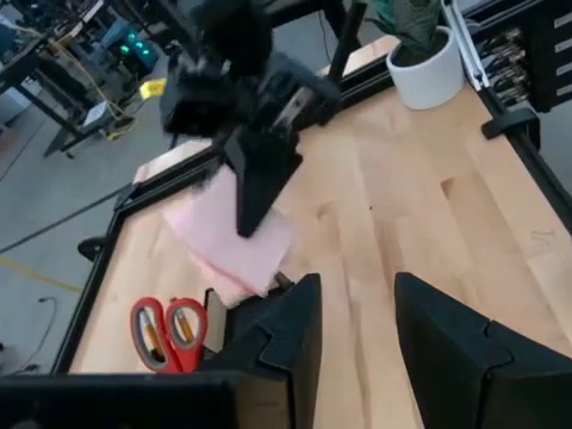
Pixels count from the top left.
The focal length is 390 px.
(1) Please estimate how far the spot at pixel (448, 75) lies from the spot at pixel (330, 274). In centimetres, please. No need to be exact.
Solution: 32 cm
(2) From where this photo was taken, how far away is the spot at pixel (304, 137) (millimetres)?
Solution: I'd say 682 mm.
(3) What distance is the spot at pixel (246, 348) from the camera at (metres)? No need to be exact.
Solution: Depth: 0.06 m.
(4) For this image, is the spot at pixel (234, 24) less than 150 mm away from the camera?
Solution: No
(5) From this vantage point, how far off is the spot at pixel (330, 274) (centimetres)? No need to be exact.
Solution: Estimated at 47 cm.
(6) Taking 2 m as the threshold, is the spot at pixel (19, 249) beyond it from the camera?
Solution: Yes
